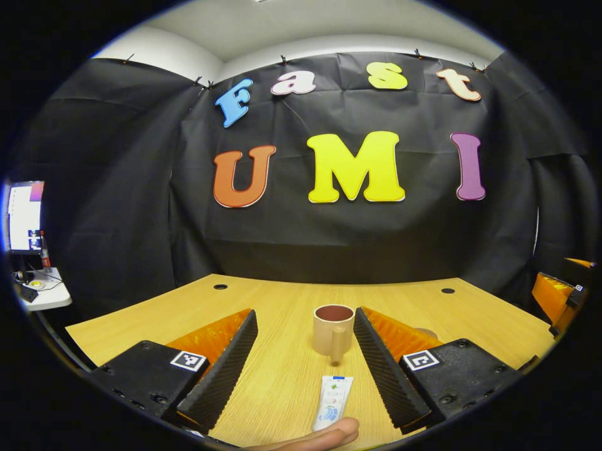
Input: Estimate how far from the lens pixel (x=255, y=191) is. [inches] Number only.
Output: 28.7
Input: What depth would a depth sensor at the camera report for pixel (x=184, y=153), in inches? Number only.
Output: 29.8
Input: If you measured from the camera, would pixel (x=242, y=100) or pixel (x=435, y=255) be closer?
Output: pixel (x=435, y=255)
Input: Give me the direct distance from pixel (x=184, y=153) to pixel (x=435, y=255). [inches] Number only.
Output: 44.8
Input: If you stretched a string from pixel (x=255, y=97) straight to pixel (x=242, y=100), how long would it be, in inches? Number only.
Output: 2.5
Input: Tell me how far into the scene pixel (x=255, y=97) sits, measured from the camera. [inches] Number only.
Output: 29.9
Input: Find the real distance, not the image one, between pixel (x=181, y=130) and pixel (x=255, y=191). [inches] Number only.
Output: 22.7
